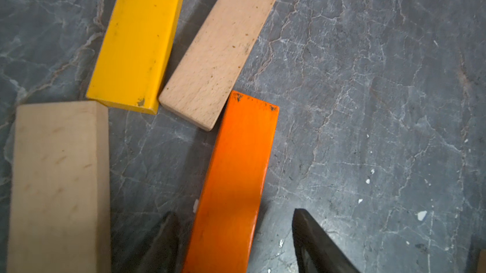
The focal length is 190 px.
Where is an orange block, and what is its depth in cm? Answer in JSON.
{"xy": [216, 263], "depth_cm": 8.1}
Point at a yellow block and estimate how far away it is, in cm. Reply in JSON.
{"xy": [133, 58], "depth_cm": 9.4}
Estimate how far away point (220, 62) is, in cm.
10.4
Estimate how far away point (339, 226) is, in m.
0.116
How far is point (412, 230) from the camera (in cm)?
12.7
